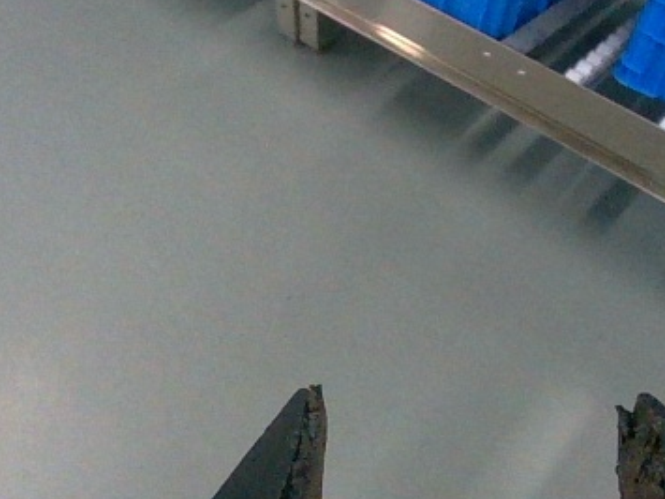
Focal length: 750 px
The spot at (536, 29) has a depth from the camera of 1.1 metres.
The spot at (283, 42) has a depth from the camera of 1.6 metres.
The spot at (566, 75) has a depth from the camera of 1.0 metres.
The spot at (306, 29) has a depth from the camera of 1.5 metres.
The spot at (499, 154) has a depth from the camera of 1.4 metres.
The spot at (581, 51) has a depth from the camera of 1.1 metres.
The 3D distance between the spot at (306, 29) and the spot at (283, 42) comes to 0.1 metres.
The camera is separated from the spot at (422, 126) by 1.4 metres.
